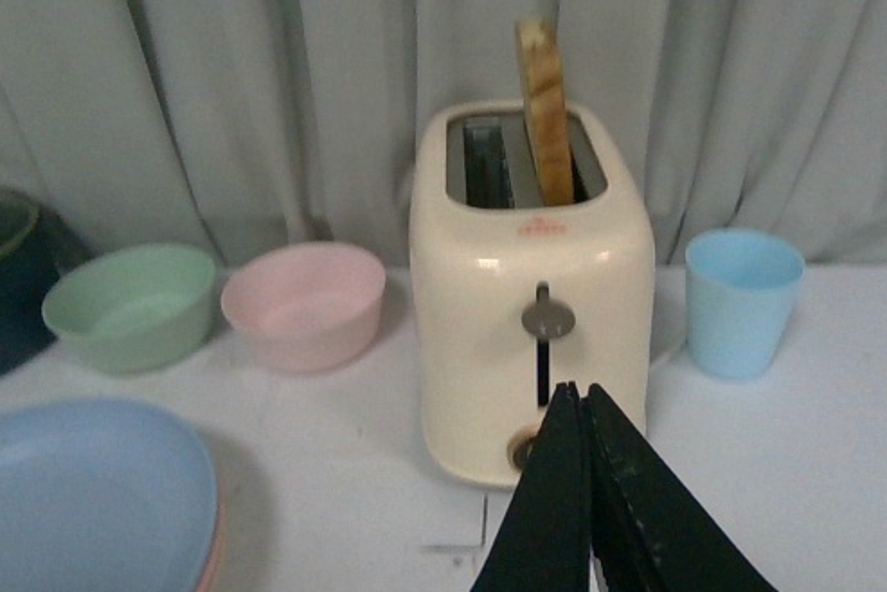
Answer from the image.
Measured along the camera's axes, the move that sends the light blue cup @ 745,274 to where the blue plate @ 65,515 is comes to 0.410 metres to the left, 0.128 metres down and 0.104 metres back.
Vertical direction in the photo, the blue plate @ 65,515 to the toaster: up.
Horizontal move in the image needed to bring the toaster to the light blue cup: right.
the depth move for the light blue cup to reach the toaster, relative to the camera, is closer
